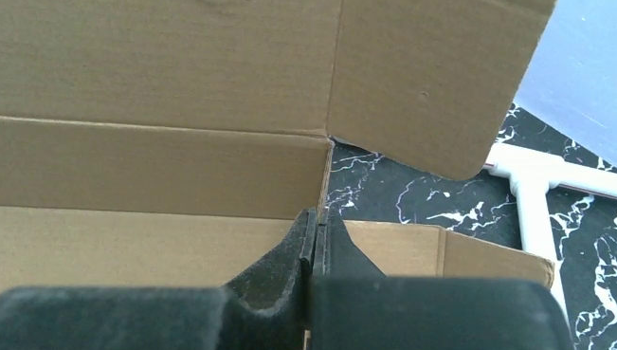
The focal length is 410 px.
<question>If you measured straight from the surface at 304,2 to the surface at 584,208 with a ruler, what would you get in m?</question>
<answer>0.391 meters</answer>
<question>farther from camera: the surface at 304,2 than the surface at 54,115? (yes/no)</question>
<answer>no</answer>
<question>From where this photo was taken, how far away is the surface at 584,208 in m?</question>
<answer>0.392 meters</answer>
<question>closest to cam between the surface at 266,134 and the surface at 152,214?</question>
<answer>the surface at 266,134</answer>
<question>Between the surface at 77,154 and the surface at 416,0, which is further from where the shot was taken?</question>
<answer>the surface at 77,154</answer>
